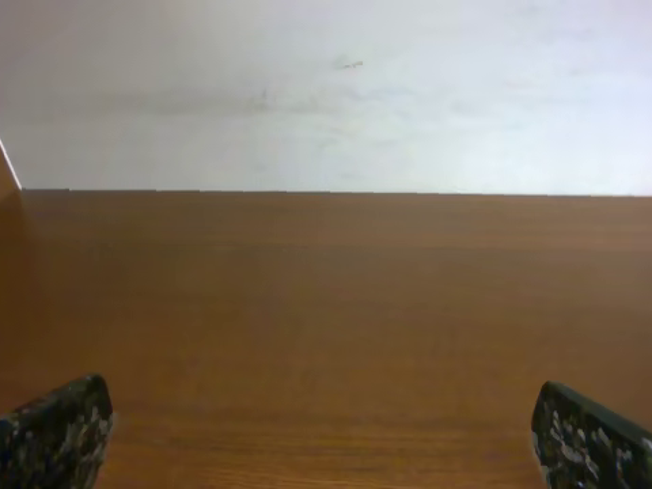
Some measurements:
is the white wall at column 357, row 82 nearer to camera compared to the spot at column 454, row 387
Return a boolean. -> false
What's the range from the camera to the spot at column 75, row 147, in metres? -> 0.646 metres
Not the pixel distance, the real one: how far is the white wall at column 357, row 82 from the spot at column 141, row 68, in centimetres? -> 28.4 centimetres
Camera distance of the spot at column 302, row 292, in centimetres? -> 42.3 centimetres
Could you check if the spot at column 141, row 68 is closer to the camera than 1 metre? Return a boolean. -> true
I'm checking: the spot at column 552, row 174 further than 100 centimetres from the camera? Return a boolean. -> false
